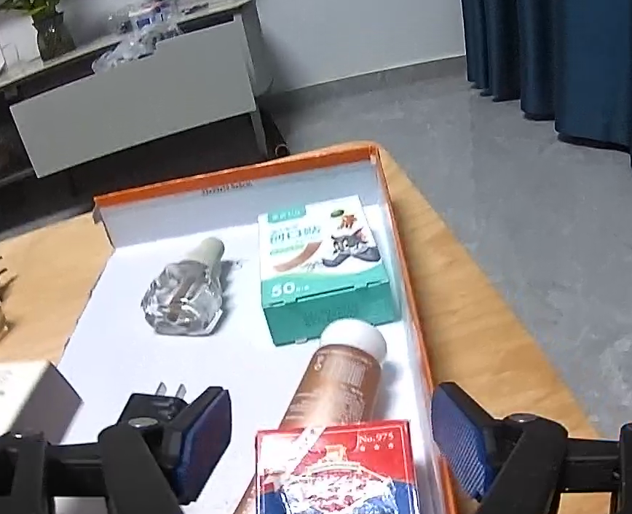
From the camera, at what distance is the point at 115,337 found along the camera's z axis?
0.339 metres

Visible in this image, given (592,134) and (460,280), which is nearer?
(460,280)

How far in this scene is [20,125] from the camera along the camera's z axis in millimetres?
1195

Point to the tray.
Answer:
(234,383)

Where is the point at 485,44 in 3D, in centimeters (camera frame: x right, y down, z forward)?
(53.1, -67.3, 157.1)

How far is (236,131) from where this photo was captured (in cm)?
171.8

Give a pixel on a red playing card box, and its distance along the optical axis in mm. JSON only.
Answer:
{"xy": [337, 473], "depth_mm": 187}

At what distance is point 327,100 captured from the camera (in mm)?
1851

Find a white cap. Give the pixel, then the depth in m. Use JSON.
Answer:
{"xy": [354, 340], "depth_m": 0.250}

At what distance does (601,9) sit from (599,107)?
0.830ft

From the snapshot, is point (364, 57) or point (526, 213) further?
point (364, 57)

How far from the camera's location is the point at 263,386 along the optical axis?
0.280 m

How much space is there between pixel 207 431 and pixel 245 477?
0.139 m

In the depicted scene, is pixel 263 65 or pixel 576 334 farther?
pixel 263 65

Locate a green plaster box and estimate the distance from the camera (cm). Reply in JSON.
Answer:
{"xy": [322, 280], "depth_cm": 29.5}

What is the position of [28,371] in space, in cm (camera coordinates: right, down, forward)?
(-10.8, 4.2, 17.9)

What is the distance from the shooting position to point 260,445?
200 millimetres

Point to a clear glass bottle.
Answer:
(184, 298)

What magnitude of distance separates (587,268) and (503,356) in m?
0.736

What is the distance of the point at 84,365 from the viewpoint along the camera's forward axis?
0.321 m

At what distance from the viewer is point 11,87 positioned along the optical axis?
1245 mm

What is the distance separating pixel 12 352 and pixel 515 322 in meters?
0.342
